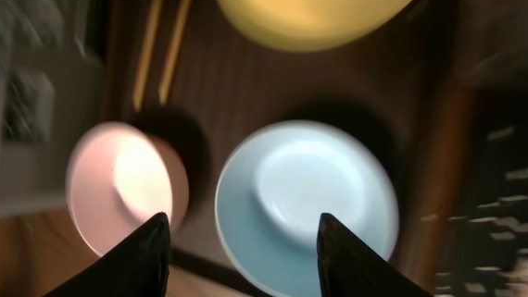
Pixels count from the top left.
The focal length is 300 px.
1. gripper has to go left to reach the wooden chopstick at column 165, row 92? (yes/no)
yes
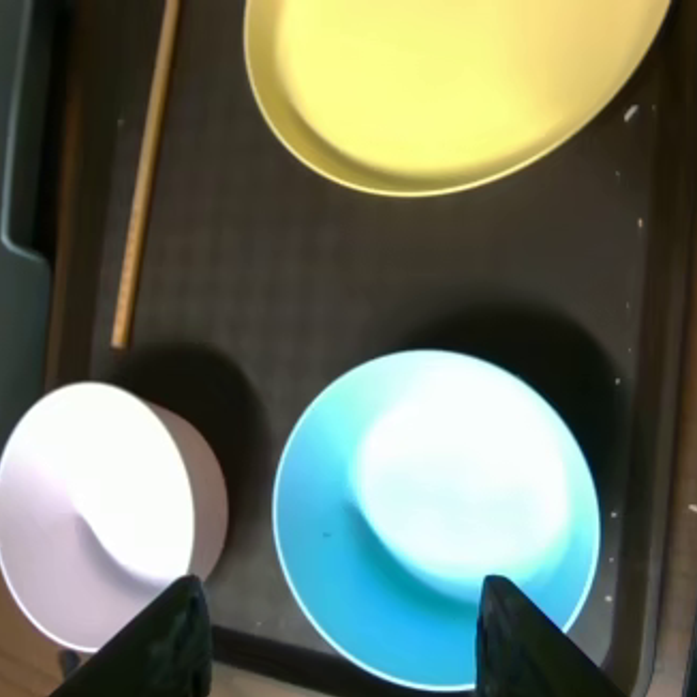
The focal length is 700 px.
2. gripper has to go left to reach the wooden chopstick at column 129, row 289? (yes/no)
yes
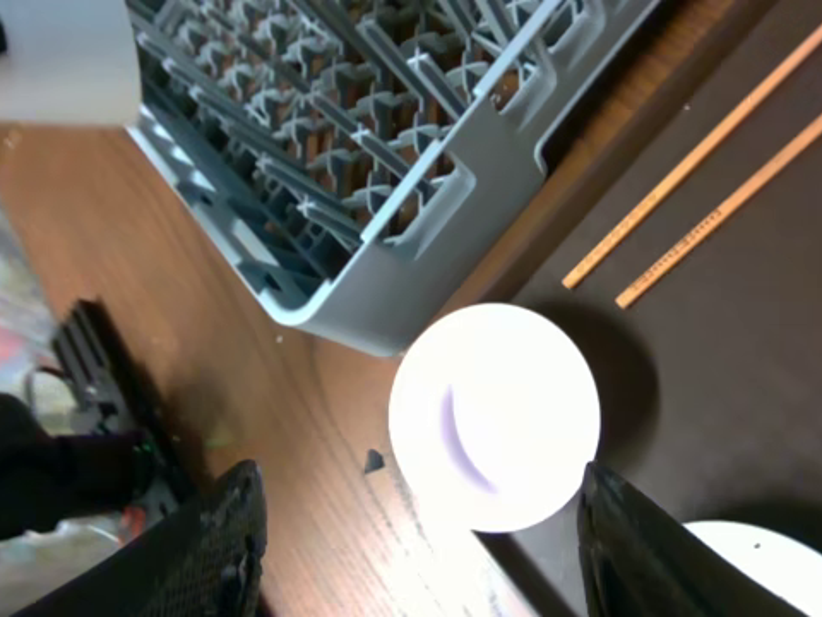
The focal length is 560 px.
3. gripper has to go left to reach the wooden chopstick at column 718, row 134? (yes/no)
no
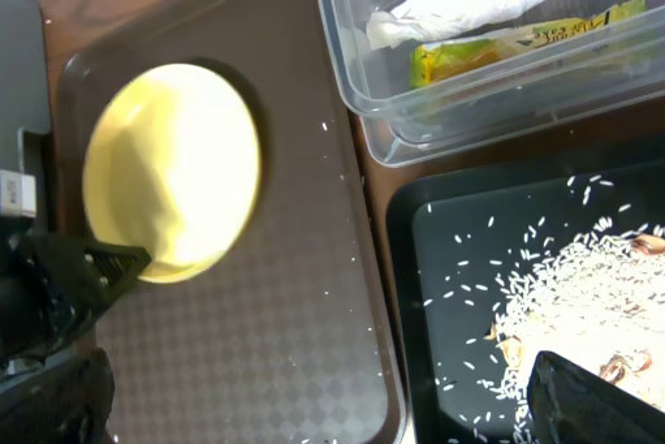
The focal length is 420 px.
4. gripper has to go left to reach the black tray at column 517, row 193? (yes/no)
no
